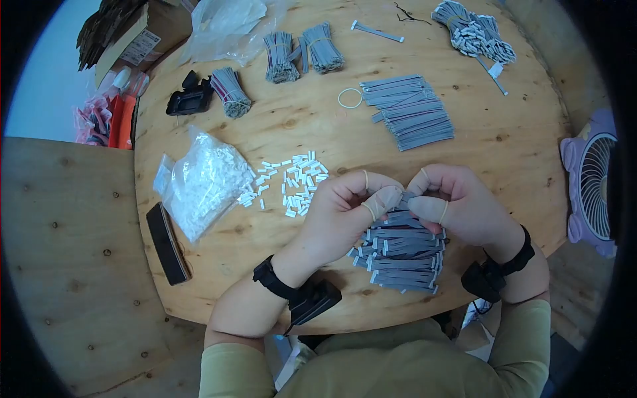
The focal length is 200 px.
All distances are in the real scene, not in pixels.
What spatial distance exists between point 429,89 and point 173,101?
1.502ft

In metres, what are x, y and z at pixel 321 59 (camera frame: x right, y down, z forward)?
(0.014, -0.179, 0.230)

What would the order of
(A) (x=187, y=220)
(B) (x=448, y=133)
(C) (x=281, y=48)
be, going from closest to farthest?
(B) (x=448, y=133) → (C) (x=281, y=48) → (A) (x=187, y=220)

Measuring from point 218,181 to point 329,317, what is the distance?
0.254 m

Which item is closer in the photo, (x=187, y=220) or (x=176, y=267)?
(x=187, y=220)

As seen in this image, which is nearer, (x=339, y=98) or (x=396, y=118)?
(x=396, y=118)

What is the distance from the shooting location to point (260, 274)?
0.202m

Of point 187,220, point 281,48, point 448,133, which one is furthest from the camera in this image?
point 187,220

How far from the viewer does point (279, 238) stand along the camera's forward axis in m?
0.276

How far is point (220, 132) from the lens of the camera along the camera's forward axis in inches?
11.75

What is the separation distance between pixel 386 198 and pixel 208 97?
1.112 feet

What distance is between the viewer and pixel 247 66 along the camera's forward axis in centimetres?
29.4

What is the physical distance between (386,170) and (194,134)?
0.906ft

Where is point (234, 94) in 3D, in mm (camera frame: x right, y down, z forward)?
(-112, -146, 259)

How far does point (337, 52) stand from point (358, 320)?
0.380 m

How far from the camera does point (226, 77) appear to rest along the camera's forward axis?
261mm

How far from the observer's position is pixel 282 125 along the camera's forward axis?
0.274 metres

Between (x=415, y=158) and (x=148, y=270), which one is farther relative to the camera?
(x=148, y=270)

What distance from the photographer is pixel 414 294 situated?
9.02 inches

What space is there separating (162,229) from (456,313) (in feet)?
3.375

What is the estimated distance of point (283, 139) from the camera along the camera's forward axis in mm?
274

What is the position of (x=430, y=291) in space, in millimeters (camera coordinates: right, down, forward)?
(165, 136, 223)

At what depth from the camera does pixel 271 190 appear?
10.86 inches
